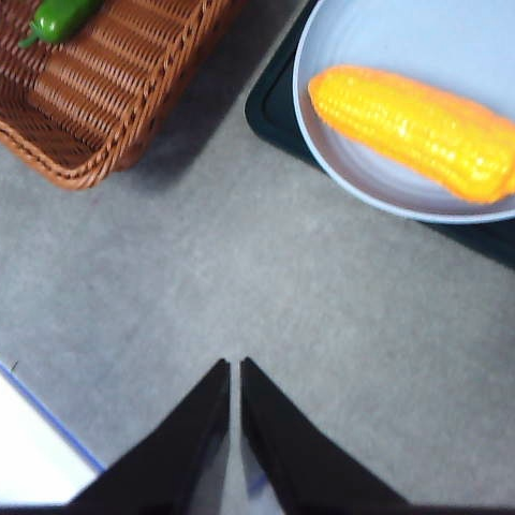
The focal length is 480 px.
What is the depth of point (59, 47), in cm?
41.8
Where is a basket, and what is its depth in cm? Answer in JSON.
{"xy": [94, 91], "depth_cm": 39.3}
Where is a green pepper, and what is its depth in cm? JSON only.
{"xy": [58, 16], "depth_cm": 38.1}
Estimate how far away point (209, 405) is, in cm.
9.3
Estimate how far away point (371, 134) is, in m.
0.283
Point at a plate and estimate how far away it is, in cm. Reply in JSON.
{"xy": [364, 53], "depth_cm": 32.9}
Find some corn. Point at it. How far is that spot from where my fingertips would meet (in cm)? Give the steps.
Where the fingertips would meet: at (236, 372), depth ≈ 12.3 cm
Corn: at (423, 128), depth ≈ 26.3 cm
Forward = object depth - fingertip depth = 26.3 - 12.3 = 14.0 cm
Right of the fingertips ≈ 10.2 cm
Down from the fingertips ≈ -9.9 cm
Distance = √(forward² + right² + down²) = √(14.0² + 10.2² + (-9.9)²) = 20.0 cm
